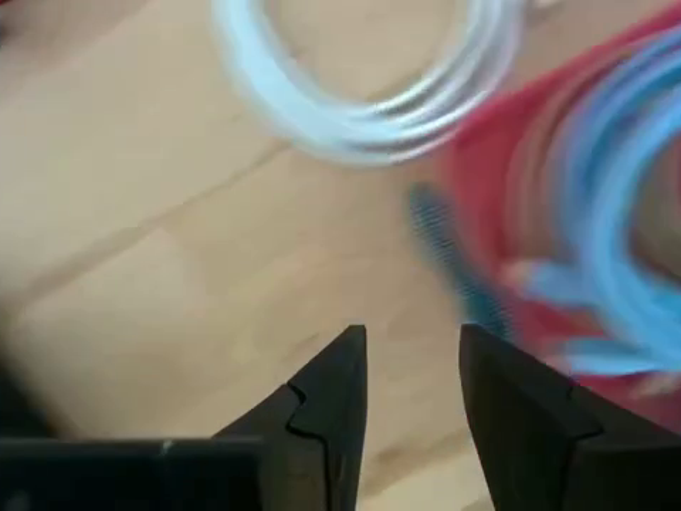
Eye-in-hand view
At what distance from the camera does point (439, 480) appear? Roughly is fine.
11 in
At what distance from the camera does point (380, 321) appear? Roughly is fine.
10 in
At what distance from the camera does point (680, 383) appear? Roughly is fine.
9 in
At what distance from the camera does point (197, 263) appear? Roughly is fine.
10 in
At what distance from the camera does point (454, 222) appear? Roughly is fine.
10 in
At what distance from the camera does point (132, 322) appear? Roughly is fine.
10 in
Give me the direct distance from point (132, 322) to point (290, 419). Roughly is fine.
9 in
